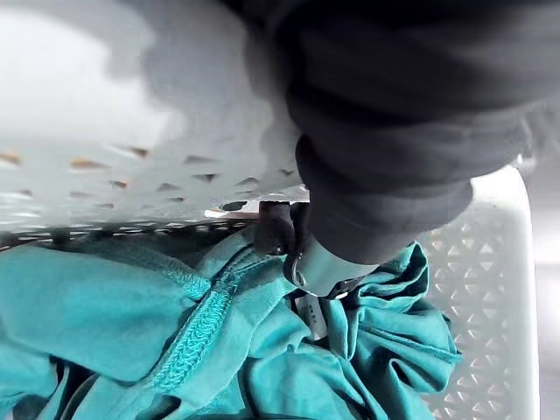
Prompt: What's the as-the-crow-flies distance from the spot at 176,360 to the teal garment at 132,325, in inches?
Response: 0.9 inches

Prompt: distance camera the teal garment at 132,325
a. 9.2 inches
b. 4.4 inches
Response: b.

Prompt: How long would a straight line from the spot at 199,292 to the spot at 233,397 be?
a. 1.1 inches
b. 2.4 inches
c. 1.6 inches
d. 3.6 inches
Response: b.

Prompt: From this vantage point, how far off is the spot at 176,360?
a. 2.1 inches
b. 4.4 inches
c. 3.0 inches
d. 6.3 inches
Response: b.

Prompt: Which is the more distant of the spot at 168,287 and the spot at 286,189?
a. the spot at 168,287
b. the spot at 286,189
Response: a.

